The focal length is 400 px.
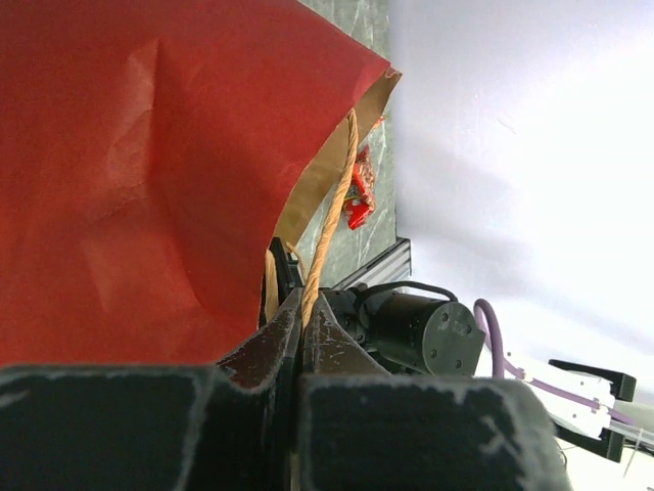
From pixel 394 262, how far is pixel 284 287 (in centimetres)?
60.1

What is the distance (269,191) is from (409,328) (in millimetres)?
185

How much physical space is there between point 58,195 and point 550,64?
0.71 meters

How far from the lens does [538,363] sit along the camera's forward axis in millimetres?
406

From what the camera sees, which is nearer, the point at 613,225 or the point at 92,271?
the point at 92,271

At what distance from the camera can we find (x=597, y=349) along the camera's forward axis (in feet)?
2.48

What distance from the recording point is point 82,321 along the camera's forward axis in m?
0.17

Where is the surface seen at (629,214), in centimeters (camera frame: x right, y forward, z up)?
(49.0, 63.7, 5.5)

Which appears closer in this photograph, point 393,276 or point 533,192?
point 533,192

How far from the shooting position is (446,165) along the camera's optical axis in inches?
31.23

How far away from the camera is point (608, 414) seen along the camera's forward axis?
1.351 ft

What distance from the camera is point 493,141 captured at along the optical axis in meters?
0.72

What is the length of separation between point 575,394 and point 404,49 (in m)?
0.64

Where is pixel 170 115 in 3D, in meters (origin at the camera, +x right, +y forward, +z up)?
(-0.062, 0.158, 0.053)

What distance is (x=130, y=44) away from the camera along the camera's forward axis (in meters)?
0.16

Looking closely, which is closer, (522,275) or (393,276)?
(522,275)

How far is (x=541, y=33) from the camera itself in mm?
617

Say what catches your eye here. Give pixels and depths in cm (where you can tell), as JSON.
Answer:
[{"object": "twisted cord handle", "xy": [329, 215]}, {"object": "red bag wall", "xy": [133, 174], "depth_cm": 16.5}]
